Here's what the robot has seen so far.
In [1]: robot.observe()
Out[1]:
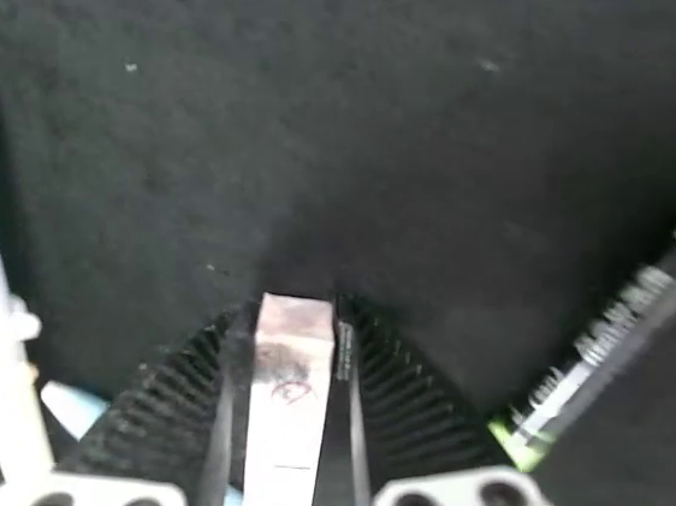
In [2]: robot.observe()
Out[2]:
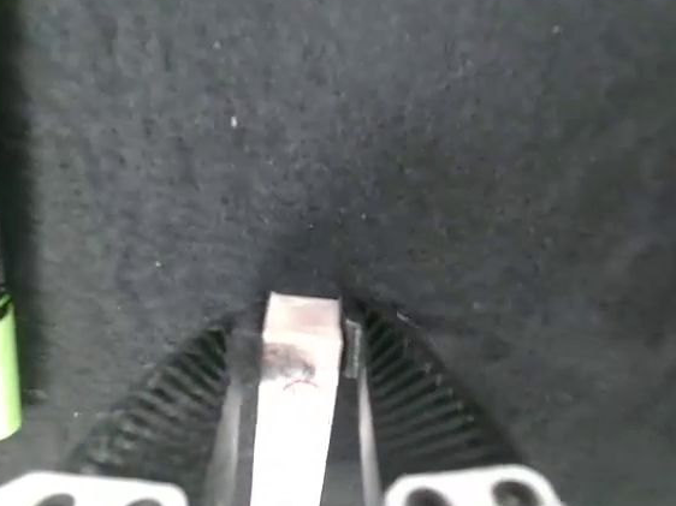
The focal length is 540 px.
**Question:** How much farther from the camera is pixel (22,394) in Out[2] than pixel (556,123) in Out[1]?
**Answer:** 40mm.

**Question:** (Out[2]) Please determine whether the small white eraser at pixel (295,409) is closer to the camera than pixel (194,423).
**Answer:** No.

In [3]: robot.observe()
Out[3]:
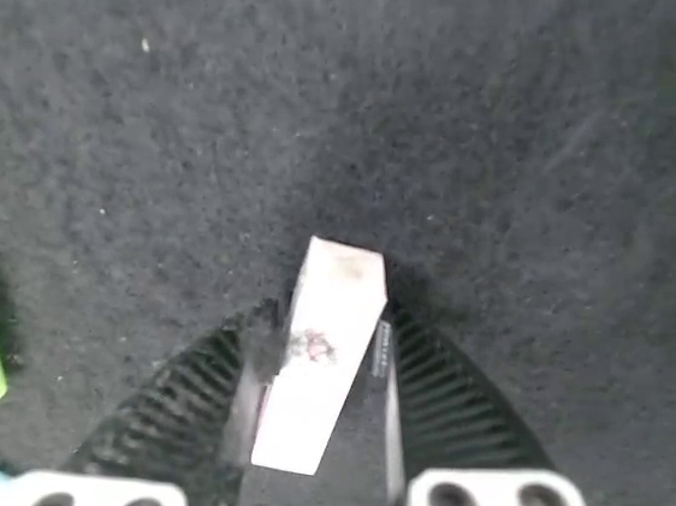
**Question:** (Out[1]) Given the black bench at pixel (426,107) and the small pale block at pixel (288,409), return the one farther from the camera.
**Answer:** The small pale block.

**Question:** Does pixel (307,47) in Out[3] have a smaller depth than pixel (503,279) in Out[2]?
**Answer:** Yes.

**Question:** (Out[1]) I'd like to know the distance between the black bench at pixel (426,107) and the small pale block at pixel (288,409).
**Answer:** 72mm.

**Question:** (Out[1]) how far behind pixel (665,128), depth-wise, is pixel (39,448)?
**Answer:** 46mm.

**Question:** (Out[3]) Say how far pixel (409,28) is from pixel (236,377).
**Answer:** 68mm.

